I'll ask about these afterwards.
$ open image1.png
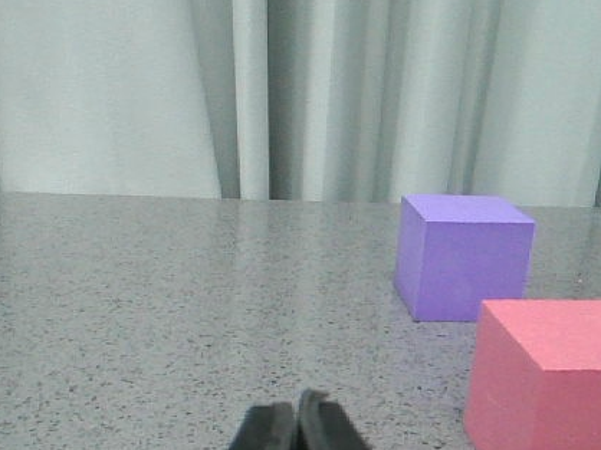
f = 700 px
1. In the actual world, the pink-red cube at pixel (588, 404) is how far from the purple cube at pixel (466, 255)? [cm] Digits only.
16.7
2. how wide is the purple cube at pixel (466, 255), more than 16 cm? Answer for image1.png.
no
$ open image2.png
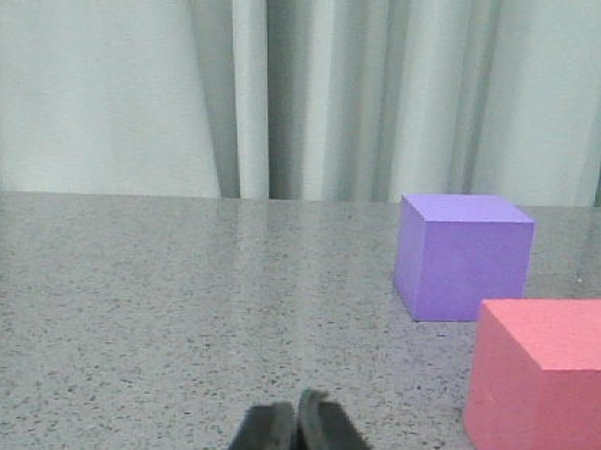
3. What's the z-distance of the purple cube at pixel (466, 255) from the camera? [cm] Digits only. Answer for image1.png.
38.9
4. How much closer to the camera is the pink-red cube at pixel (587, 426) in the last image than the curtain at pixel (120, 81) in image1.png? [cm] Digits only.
37.6
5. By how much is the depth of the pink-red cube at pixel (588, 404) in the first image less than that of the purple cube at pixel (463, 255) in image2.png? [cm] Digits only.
15.6
